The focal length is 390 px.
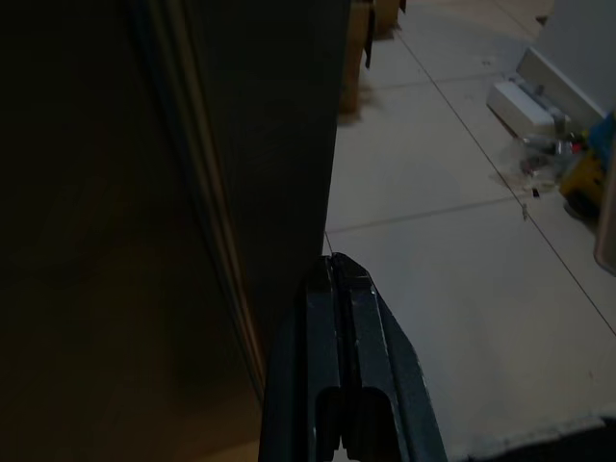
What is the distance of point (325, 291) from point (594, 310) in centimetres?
104.2

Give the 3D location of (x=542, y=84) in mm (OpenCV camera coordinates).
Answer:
(783, -493, 1332)

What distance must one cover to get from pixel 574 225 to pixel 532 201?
4.61 inches

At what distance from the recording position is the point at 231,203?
0.358 feet

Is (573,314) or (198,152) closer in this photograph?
(198,152)

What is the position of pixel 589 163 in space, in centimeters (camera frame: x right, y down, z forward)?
(70.8, -16.9, 100.1)

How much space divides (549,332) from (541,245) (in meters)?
0.24

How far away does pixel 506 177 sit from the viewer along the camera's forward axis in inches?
44.38

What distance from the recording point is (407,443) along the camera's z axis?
63 millimetres

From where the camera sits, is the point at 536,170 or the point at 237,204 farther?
the point at 536,170

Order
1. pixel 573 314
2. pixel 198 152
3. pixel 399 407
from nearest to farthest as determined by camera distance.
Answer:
pixel 399 407 → pixel 198 152 → pixel 573 314

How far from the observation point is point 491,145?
1.20 m

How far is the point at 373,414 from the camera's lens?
0.227 ft

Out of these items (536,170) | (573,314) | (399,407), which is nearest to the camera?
(399,407)

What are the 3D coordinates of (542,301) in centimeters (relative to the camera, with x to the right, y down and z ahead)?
(52.6, 16.5, 89.4)

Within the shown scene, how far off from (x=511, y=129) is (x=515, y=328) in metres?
0.69

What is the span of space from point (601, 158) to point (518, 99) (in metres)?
0.35

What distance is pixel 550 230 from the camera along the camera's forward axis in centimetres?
102.2

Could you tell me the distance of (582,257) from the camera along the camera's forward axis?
0.98 m

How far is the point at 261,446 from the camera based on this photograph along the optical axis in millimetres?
65

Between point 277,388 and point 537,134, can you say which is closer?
point 277,388

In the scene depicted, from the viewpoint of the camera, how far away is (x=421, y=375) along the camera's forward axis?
0.08 m

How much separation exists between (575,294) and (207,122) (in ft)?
3.46
